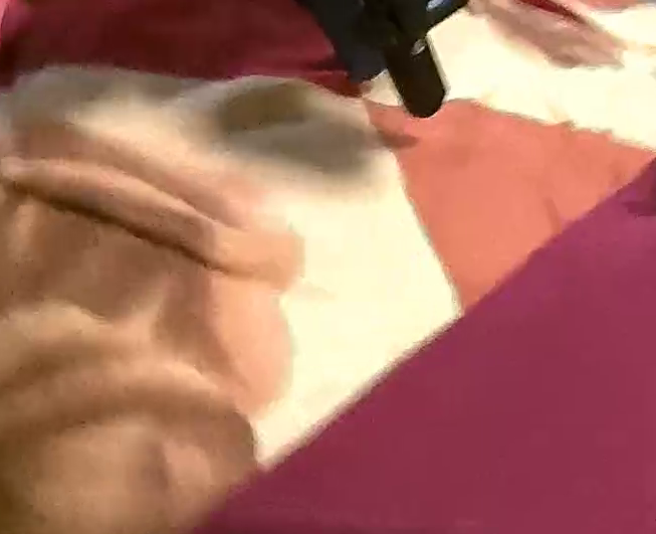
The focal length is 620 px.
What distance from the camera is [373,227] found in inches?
8.71

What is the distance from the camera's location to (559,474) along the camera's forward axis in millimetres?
166

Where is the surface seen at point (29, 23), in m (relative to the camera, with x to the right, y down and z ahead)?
(-0.124, -0.108, 0.227)

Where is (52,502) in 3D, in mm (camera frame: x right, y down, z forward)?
(-63, 50, 123)

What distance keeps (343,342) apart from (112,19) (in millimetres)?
170

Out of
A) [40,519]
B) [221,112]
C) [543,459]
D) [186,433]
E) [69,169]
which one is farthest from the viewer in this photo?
[221,112]

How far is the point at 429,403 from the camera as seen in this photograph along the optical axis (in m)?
0.167

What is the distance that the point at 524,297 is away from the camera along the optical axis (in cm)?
20.6

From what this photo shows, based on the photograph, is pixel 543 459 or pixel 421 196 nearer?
pixel 543 459

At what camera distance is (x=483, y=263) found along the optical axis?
23.0 cm

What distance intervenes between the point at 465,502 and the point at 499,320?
0.067 m

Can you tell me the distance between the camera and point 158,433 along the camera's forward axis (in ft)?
0.464

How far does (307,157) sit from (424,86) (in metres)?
0.050

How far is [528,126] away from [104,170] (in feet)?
0.675

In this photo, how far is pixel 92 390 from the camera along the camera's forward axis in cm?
14.3

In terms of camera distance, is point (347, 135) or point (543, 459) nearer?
point (543, 459)

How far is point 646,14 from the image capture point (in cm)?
46.9

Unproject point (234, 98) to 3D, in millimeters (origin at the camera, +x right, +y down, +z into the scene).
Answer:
(-37, -67, 237)

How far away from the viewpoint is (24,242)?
17.2 centimetres

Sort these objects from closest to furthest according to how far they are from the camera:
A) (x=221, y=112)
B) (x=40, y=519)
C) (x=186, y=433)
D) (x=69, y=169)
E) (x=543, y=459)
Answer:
1. (x=40, y=519)
2. (x=186, y=433)
3. (x=543, y=459)
4. (x=69, y=169)
5. (x=221, y=112)

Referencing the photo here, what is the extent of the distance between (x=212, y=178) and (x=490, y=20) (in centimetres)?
21.8

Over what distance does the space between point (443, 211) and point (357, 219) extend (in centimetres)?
3.9

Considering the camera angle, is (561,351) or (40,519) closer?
(40,519)
